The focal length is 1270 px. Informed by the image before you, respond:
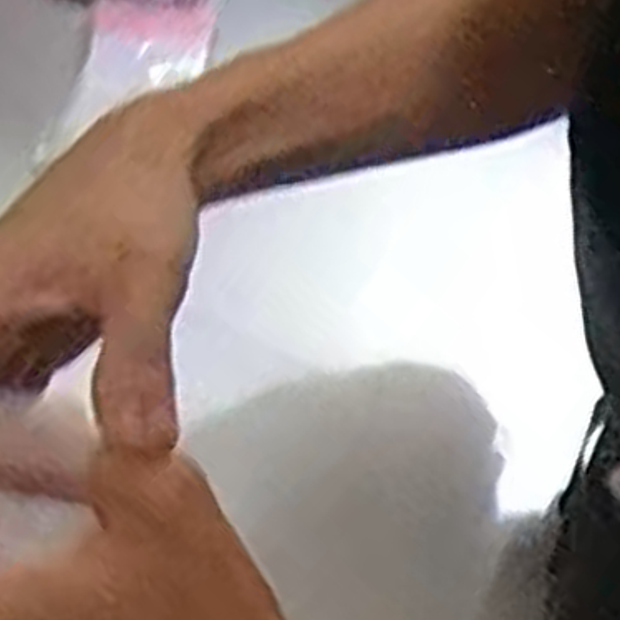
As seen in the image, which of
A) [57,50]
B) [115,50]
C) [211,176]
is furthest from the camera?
[57,50]

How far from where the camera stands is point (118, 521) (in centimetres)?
31.6

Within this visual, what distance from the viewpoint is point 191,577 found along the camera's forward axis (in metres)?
0.31

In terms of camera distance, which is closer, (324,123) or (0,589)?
(0,589)

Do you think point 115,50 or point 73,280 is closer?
point 73,280

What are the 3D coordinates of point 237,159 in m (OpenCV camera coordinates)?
(-0.024, -0.050, 0.421)

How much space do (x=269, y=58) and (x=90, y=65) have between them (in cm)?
37.8

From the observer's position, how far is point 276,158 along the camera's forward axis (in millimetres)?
434

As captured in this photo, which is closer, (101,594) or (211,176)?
(101,594)

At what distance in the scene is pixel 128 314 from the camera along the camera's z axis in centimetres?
34.2

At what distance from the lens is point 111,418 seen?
32.8 centimetres

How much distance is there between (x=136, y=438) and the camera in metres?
0.32

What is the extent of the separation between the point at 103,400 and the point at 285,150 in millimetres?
136

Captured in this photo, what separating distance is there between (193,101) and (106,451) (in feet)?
0.43

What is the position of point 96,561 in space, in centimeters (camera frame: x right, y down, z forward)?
(-5.2, 6.1, 31.3)

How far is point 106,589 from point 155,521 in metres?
0.02

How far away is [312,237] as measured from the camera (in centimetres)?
72.2

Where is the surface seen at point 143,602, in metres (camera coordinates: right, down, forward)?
(-0.040, 0.071, 0.311)

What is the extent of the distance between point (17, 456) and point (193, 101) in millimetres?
130

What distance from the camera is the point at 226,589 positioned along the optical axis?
1.037ft

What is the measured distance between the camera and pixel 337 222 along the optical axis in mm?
726

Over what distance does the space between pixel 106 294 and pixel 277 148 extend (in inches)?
4.25

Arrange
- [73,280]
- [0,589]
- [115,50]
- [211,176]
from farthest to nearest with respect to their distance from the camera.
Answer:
[115,50] → [211,176] → [73,280] → [0,589]
